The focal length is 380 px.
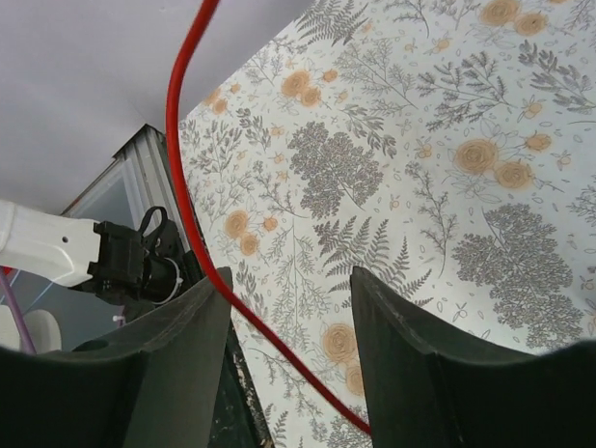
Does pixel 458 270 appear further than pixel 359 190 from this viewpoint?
No

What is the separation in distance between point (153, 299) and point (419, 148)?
38.6 centimetres

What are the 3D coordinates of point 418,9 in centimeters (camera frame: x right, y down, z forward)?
(15.5, -27.7, 48.8)

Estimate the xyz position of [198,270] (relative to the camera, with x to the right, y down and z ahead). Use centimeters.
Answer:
(-14.2, 6.6, 53.5)

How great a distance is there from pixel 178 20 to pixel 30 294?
569mm

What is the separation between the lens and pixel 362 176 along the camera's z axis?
1.465 feet

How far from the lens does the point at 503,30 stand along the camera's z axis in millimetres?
420

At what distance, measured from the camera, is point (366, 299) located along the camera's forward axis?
0.111 meters

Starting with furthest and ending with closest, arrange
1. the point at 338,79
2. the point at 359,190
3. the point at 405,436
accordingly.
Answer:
the point at 338,79
the point at 359,190
the point at 405,436

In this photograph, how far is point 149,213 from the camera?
52.5 centimetres

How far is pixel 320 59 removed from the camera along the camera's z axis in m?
0.543

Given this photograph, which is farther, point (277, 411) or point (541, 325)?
point (277, 411)

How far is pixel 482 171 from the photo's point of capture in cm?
38.1

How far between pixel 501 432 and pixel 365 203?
0.393 metres

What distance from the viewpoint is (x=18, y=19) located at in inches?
19.60

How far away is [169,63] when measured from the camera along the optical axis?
624 mm

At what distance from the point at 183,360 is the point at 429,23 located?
1.690 feet

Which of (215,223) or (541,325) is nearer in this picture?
(541,325)

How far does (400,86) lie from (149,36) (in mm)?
393

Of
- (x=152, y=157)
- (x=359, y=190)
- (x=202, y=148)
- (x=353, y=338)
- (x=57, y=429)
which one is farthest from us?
(x=152, y=157)

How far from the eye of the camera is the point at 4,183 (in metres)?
0.662

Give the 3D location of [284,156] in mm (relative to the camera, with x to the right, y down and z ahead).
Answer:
(-19, -91, 515)

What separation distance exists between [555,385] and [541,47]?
467mm
